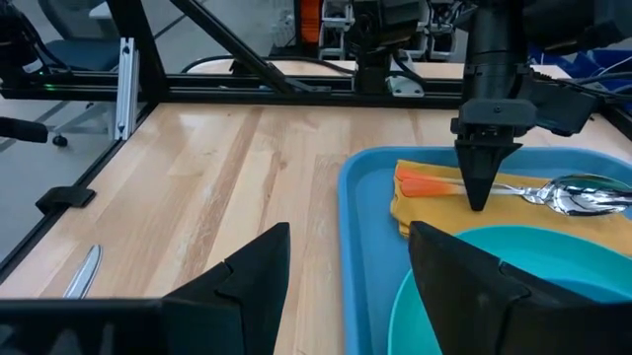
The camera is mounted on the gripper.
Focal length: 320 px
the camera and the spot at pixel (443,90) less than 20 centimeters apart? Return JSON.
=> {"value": false}
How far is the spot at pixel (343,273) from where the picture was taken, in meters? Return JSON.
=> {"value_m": 0.279}
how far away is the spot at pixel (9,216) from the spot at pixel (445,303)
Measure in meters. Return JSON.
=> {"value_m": 1.997}
